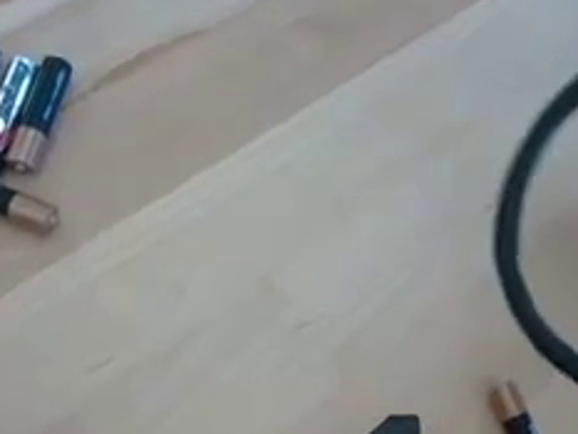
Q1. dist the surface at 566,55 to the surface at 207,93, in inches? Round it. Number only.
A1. 6

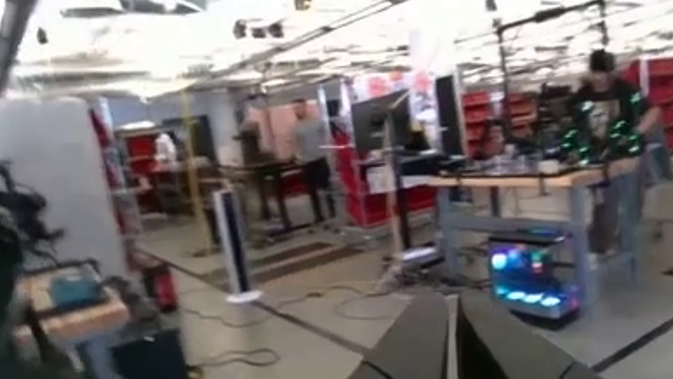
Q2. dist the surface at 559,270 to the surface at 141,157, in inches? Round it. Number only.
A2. 153

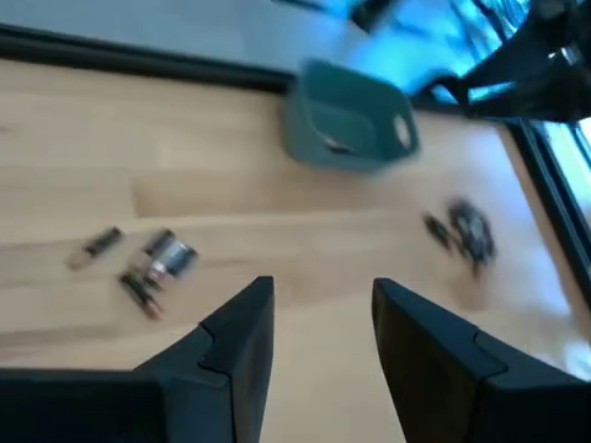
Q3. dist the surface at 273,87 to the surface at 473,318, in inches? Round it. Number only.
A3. 14

